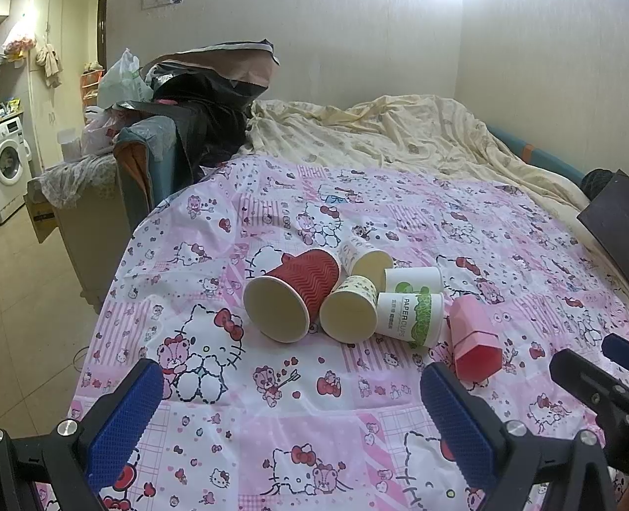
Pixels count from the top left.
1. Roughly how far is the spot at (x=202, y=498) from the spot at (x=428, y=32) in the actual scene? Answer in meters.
~2.109 meters
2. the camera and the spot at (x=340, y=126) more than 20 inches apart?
Yep
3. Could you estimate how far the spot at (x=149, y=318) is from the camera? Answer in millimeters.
~336 millimeters
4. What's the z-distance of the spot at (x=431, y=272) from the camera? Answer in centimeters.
~40.5 centimeters
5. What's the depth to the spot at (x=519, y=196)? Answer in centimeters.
~90.5 centimeters
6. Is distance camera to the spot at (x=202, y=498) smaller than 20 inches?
Yep
